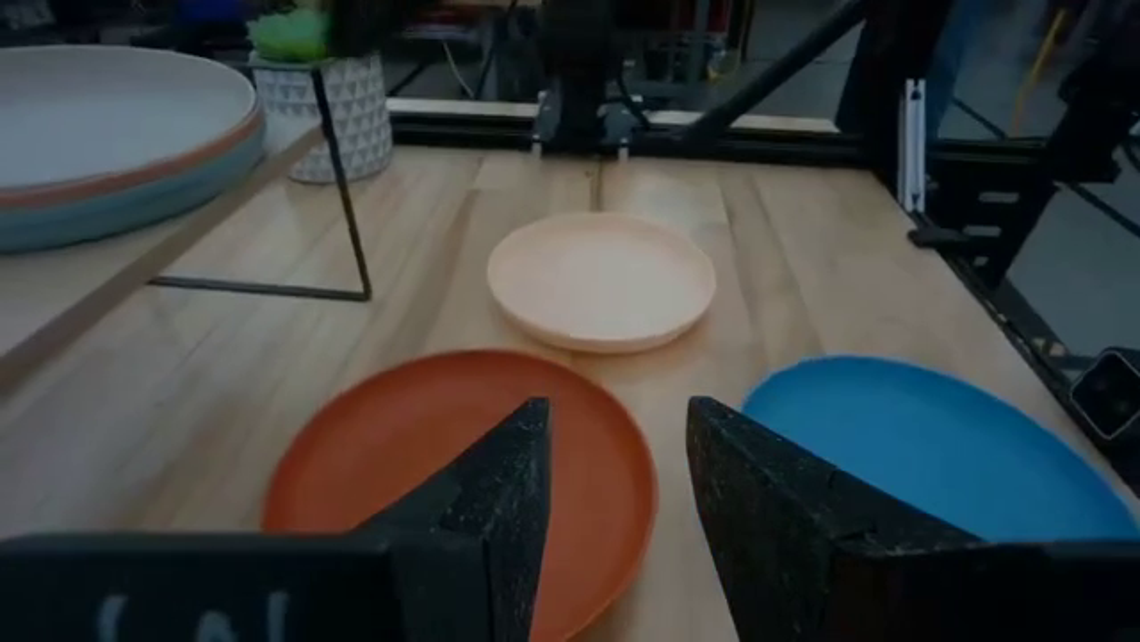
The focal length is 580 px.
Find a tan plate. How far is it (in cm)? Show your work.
Position in the image: (602, 282)
Edges: (490, 282), (715, 282)
Span in pixels = 715 - 490 = 225 px
Physical span ~ 18.7 cm
Distance = focal length * physical span / span in pixels = 580 * 18.7 / 225 = 48.2 cm
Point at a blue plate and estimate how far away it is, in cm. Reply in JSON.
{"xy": [936, 443], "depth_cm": 34.8}
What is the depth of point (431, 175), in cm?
65.6
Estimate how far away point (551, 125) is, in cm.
70.9
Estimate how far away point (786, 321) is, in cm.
45.8
